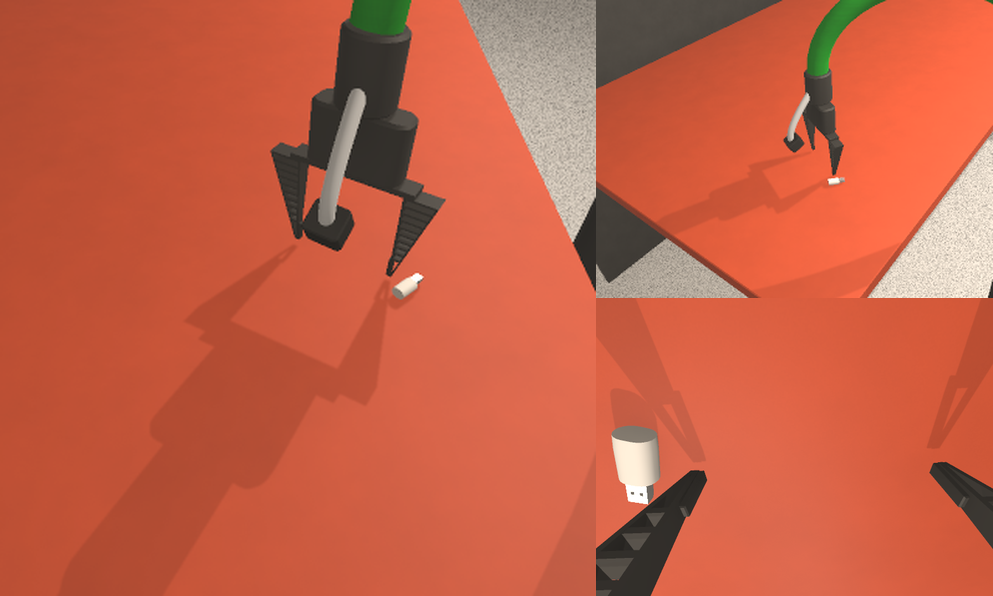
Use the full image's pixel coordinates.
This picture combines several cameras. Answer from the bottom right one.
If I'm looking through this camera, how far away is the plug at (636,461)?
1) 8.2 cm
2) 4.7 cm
1
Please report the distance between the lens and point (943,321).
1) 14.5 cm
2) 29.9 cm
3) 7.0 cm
3
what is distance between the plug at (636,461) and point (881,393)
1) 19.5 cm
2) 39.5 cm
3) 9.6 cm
3
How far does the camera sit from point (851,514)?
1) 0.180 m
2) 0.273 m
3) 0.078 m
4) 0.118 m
4
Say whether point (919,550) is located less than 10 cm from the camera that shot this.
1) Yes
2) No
2
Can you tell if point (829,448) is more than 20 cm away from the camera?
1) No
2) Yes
1
